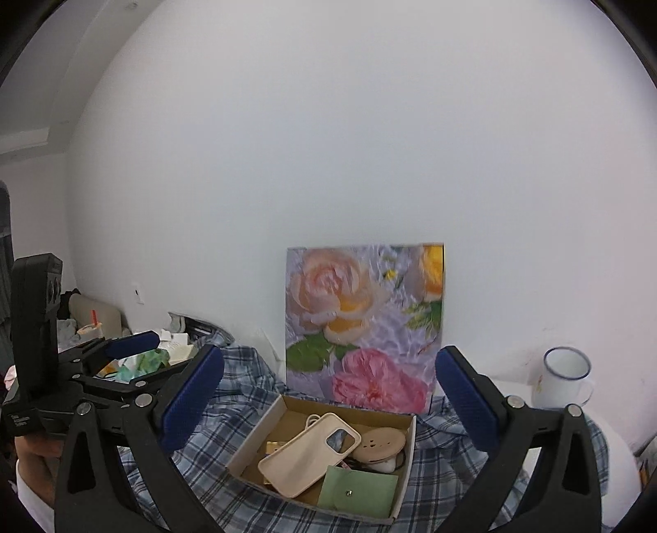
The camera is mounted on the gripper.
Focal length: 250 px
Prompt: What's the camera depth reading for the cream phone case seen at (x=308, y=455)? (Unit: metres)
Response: 0.292 metres.

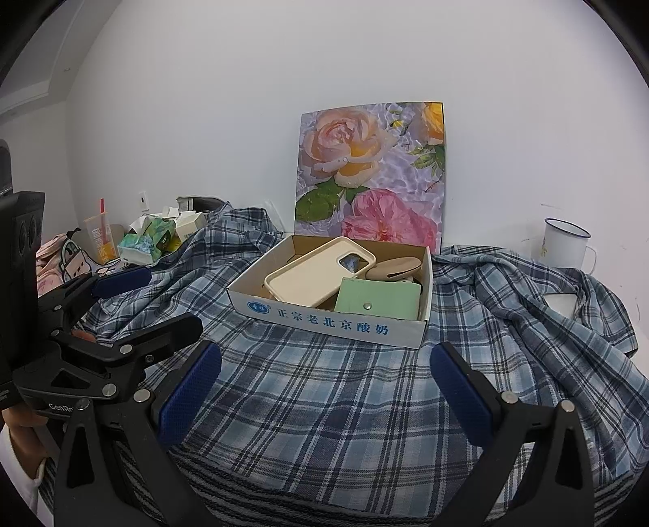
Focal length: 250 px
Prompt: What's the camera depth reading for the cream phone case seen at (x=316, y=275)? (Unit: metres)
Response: 0.321 metres.

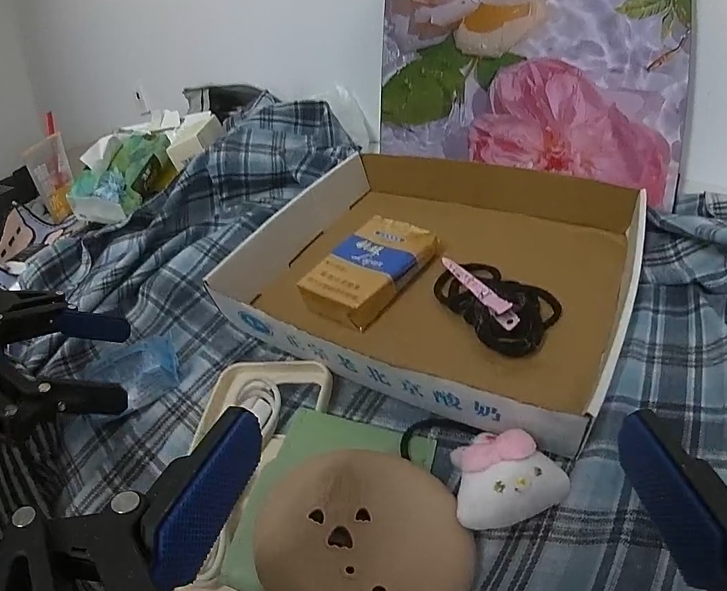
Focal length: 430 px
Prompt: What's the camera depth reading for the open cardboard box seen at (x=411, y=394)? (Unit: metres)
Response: 0.196 metres.

